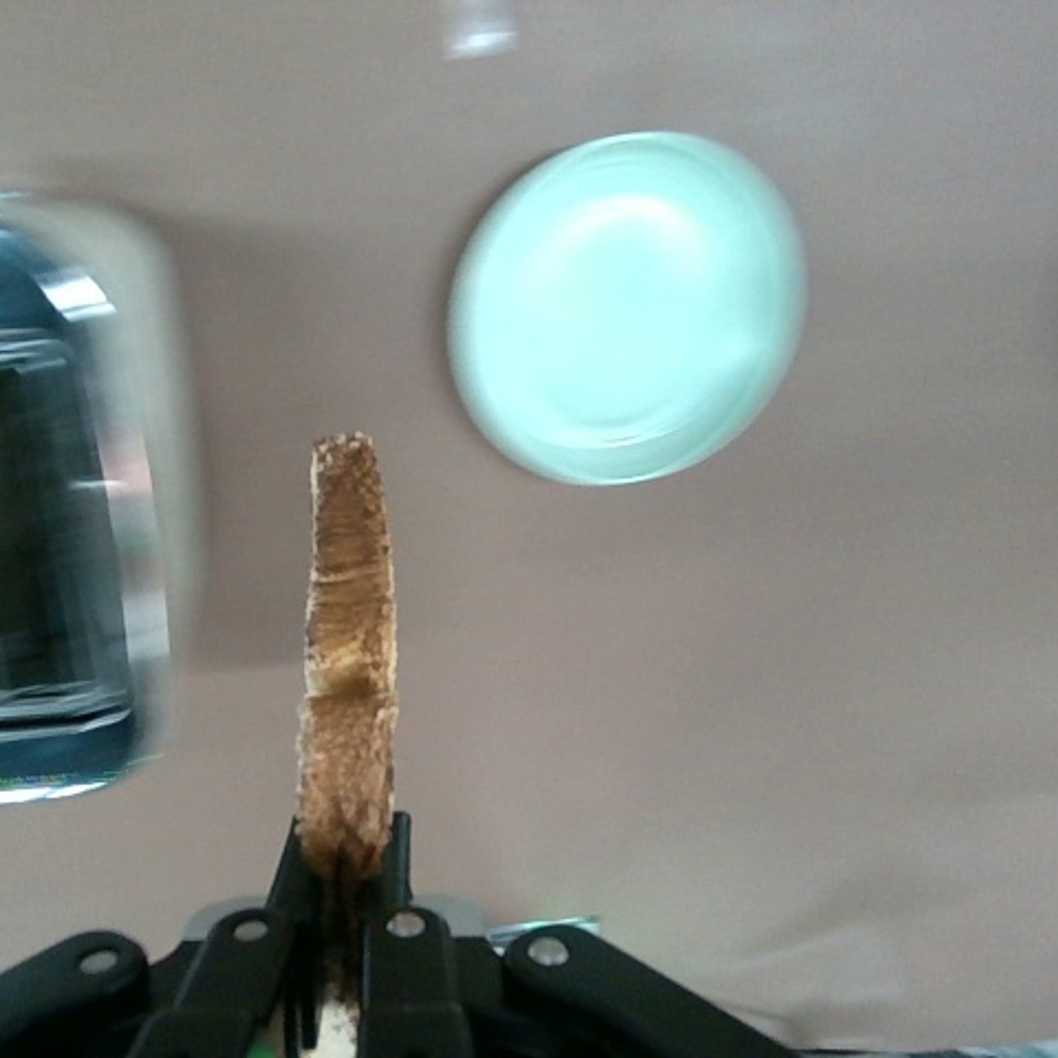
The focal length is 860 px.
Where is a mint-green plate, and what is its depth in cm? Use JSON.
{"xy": [631, 285], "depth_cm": 49.9}
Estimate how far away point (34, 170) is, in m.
0.437
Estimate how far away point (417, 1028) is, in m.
0.089
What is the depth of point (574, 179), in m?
0.465
